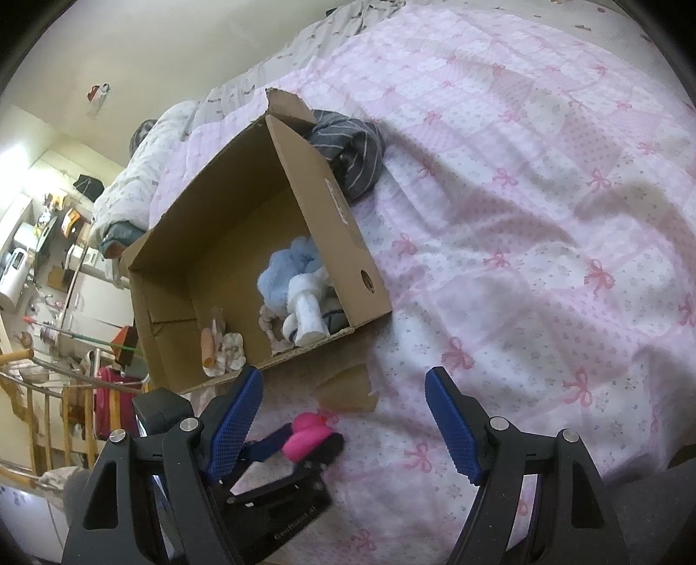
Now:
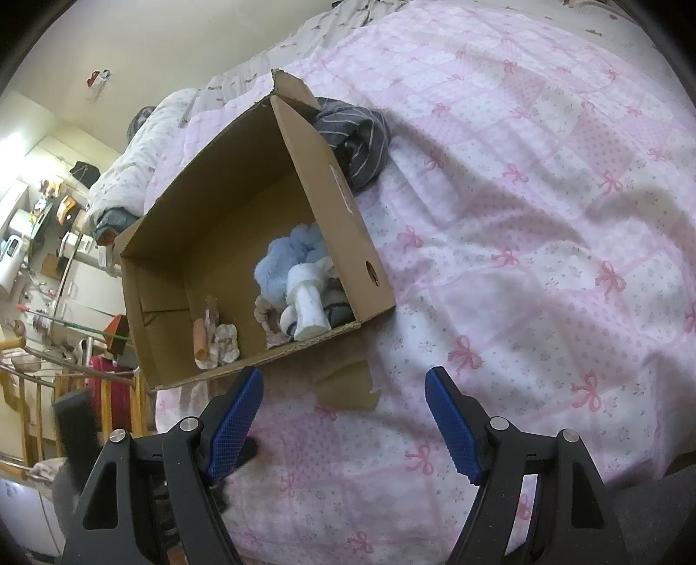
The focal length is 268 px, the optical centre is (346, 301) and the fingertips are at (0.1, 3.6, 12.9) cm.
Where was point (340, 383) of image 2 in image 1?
[340, 386]
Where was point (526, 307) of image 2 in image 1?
[515, 308]
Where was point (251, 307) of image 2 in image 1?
[256, 316]
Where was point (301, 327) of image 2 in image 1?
[301, 334]
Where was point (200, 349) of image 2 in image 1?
[208, 357]
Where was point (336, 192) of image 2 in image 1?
[331, 204]
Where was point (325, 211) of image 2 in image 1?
[319, 224]
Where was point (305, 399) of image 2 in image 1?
[308, 403]
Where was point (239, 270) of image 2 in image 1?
[242, 281]
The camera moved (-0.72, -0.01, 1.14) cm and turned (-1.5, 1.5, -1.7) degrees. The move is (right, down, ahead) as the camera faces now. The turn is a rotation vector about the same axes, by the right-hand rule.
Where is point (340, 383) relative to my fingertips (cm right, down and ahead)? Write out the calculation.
In image 1: (340, 386)
Lens distortion: small
Corrected for the turn = (340, 386) rotated by (1.5, -1.5, 1.7) degrees = (331, 378)
Parallax in x = 331 - 340 = -9 px, too small to triangulate
Estimated depth ≈ 19.7 cm
Right of the camera ≈ -0.5 cm
Down from the camera ≈ 6.3 cm
Offset = (right, down, depth) - fingertips = (-0.5, 6.3, 19.7) - (0.1, 3.6, 12.9) = (-0.6, 2.7, 6.8) cm
Between the fingers? no
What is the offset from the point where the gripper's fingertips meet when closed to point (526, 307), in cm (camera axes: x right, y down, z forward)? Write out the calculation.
In image 1: (515, 308)
Lens distortion: too large to triangulate
Estimated depth ≈ 14.3 cm
Right of the camera ≈ 11.5 cm
Down from the camera ≈ 0.4 cm
Offset = (right, down, depth) - fingertips = (11.5, 0.4, 14.3) - (0.1, 3.6, 12.9) = (11.4, -3.2, 1.4) cm
Between the fingers? no
